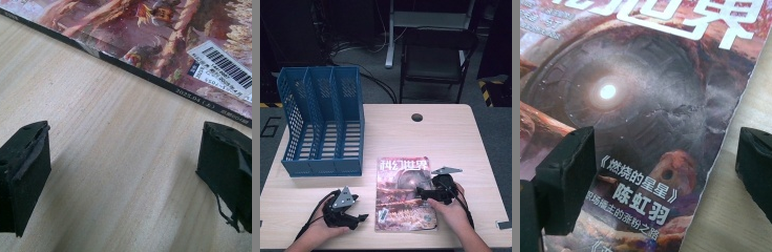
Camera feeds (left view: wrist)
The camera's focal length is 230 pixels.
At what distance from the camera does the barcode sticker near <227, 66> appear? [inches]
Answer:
5.2in
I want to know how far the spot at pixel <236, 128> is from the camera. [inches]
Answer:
4.8in
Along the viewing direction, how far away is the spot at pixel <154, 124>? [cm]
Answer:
11.8cm
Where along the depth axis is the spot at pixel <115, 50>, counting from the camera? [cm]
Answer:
13.3cm
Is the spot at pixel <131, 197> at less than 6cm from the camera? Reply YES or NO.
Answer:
NO
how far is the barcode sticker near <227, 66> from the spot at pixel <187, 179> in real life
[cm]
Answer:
6.9cm
